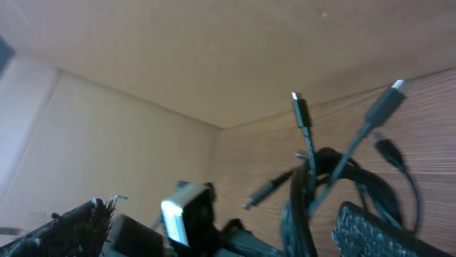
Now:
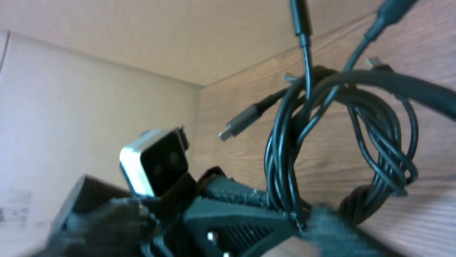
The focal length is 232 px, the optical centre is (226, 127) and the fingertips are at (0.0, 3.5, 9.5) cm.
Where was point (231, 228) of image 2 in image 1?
out of view
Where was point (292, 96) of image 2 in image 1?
[301, 176]
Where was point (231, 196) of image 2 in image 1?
[252, 252]
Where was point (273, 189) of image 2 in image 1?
[287, 253]
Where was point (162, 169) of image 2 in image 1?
[195, 222]
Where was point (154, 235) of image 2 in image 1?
out of view
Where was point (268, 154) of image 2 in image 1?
[282, 222]
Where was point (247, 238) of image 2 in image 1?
out of view
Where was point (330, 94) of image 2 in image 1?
[335, 174]
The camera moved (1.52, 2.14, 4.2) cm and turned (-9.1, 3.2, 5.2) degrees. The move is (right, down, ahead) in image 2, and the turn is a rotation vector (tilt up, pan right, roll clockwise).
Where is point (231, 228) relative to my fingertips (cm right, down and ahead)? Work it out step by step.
Same point in image 1: out of view, so can't triangulate
Estimated depth ~ 16.5 cm
Right of the camera = (x - centre x) * depth / focal length = (231 - 226) * 16.5 / 232 = 0.4 cm
Down from the camera = (y - centre y) * depth / focal length = (228 - 127) * 16.5 / 232 = 7.2 cm
Offset = (right, down, depth) - fingertips = (0.4, 7.2, 16.5) - (0.0, 3.5, 9.5) = (0.4, 3.7, 7.0) cm
Between the fingers? no
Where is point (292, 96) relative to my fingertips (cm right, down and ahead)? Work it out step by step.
Same point in image 1: (301, 176)
Lens distortion: small
Without the rotation = (301, 176) rotated by (9.1, -3.2, -5.2) degrees = (288, 132)
Parallax in y = 132 - 96 = 36 px
Pixels from centre = 132 - 127 = 5 px
Depth = (focal length * move down - pixels from centre * move ahead) / parallax = (232 * 2.14 - 5 * 4.2) / 36 = (496.48 - 21) / 36 = 475.48 / 36 = 13.2 cm
Right of the camera = (x - centre x) * depth / focal length = (292 - 226) * 13.2 / 232 = 3.8 cm
Down from the camera = (y - centre y) * depth / focal length = (96 - 127) * 13.2 / 232 = -1.8 cm
Offset = (right, down, depth) - fingertips = (3.8, -1.8, 13.2) - (0.0, 3.5, 9.5) = (3.8, -5.3, 3.7) cm
Between the fingers? no
